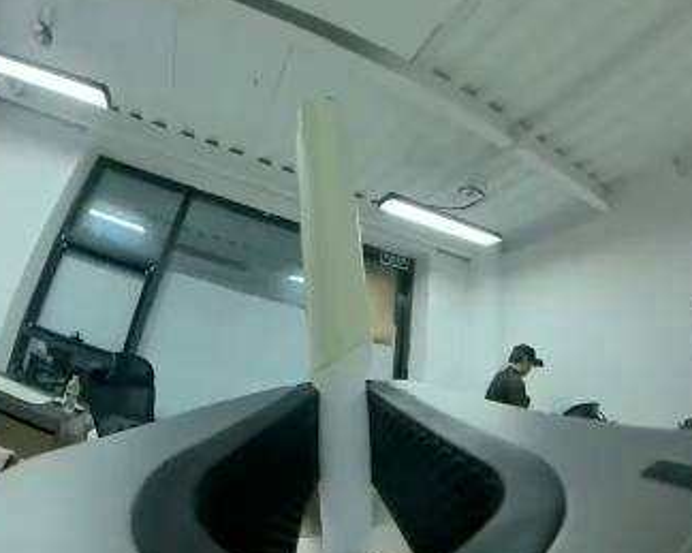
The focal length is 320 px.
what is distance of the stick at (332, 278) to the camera 0.12 m
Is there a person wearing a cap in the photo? Yes, a person in a dark cap is visible on the right side.
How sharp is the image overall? The image is somewhat soft and blurry, with little fine detail.
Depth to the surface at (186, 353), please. 2.67 m
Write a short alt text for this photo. A gripper with dark ribbed fingers holds a tall, pale object upright in a white-walled office.
